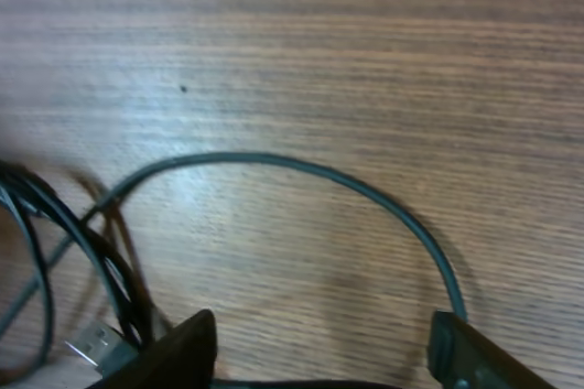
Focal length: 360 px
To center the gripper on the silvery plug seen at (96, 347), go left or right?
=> left
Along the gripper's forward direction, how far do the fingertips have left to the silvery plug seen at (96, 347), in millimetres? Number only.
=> 29
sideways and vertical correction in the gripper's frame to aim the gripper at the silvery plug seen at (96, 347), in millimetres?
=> left: 90 / down: 40
